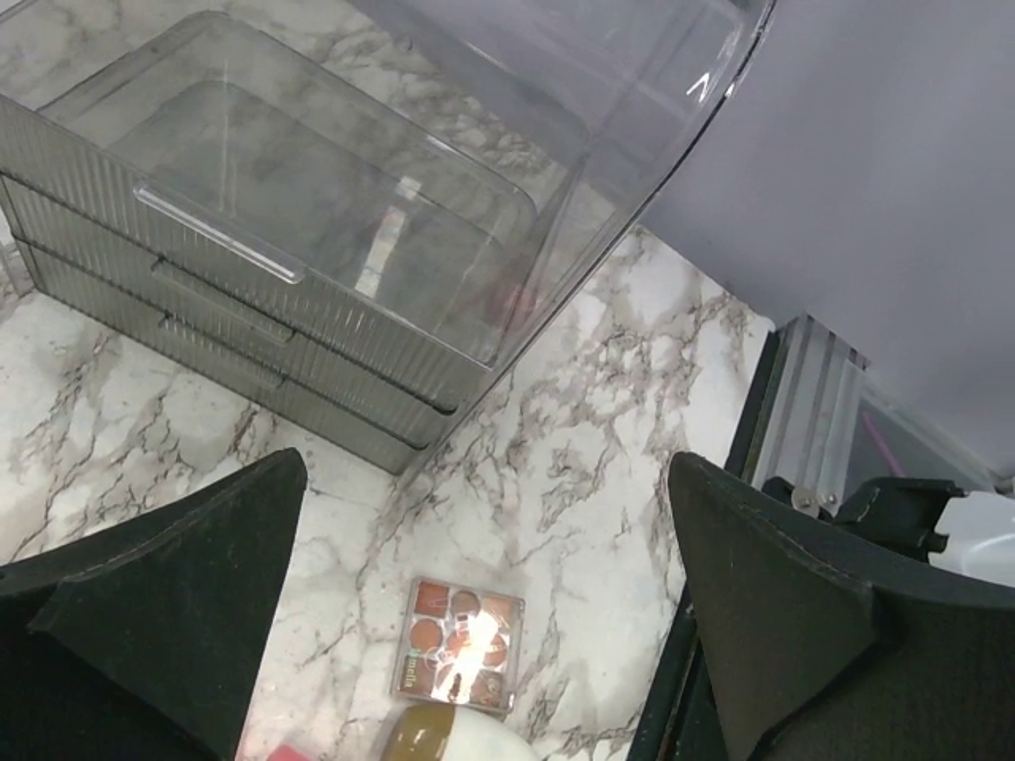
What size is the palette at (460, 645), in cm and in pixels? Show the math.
Actual size: about 7.0 cm
Endpoints: (403, 635), (517, 656)
Apparent size = sqrt((517 - 403)^2 + (656 - 635)^2) = 116 px
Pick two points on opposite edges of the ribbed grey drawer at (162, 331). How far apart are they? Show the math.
Actual size: about 24.0 cm
Endpoints: (27, 261), (409, 460)
Apparent size = sqrt((409 - 27)^2 + (460 - 261)^2) = 431 px
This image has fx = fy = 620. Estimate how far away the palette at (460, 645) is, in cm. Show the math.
Distance = focal length * actual size / apparent size = 620 * 7.0 / 116 = 37.4 cm
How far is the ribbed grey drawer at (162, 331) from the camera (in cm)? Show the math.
Distance = focal length * actual size / apparent size = 620 * 24.0 / 431 = 34.5 cm
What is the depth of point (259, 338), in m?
0.320
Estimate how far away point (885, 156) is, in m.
0.508
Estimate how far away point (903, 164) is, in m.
0.506
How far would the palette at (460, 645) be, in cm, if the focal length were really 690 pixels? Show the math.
Distance = focal length * actual size / apparent size = 690 * 7.0 / 116 = 41.6 cm
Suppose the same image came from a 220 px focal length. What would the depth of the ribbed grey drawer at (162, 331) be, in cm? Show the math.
Distance = focal length * actual size / apparent size = 220 * 24.0 / 431 = 12.3 cm
